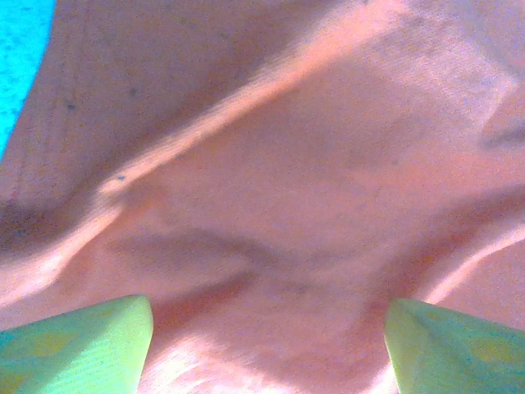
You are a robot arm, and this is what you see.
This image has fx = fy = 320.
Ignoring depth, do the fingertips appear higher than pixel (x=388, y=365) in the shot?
yes
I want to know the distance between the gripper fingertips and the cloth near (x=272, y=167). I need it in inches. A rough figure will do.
3
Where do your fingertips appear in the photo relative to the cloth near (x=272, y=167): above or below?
below
